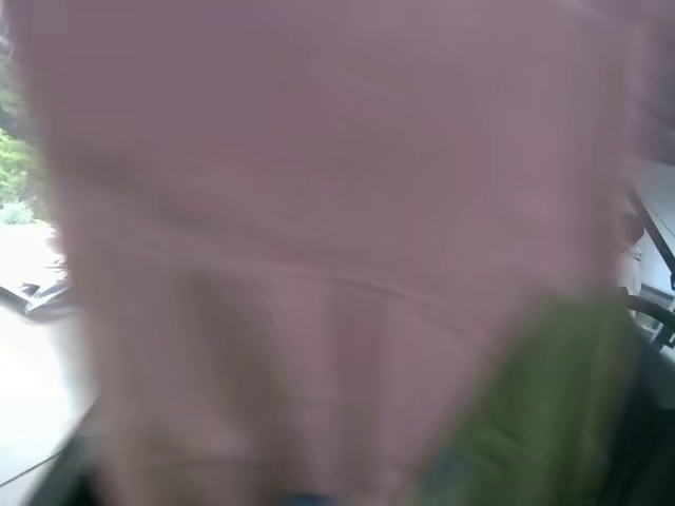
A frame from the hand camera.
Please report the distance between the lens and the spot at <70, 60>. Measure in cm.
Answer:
The spot at <70, 60> sits about 6.2 centimetres away.
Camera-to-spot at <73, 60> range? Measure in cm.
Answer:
6.2 centimetres, roughly.
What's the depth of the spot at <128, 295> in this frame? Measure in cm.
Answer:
It's 6.1 centimetres away.
